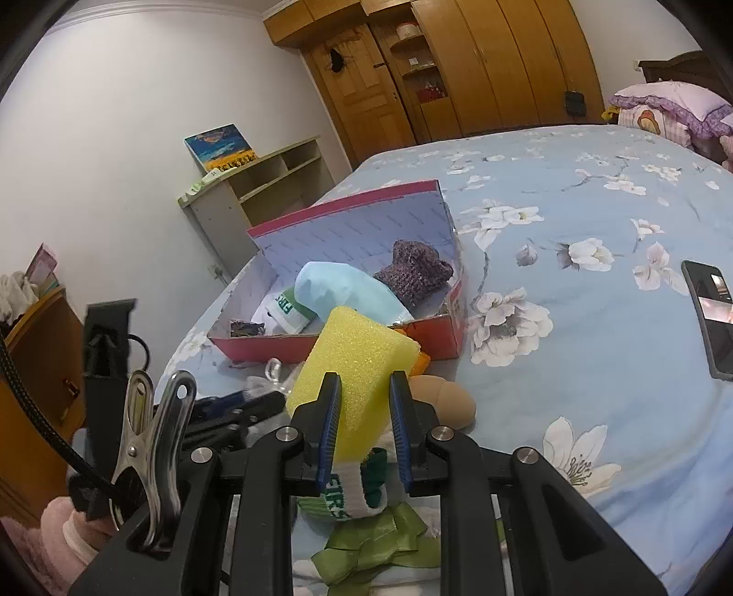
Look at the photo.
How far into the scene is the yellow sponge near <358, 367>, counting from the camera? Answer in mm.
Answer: 129 millimeters
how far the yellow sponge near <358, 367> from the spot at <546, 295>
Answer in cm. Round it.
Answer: 19 centimeters
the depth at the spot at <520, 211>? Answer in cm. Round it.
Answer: 34 centimeters
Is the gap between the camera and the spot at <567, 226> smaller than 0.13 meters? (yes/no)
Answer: No
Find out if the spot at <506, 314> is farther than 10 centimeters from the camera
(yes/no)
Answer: Yes
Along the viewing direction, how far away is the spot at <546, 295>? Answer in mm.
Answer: 217 millimeters
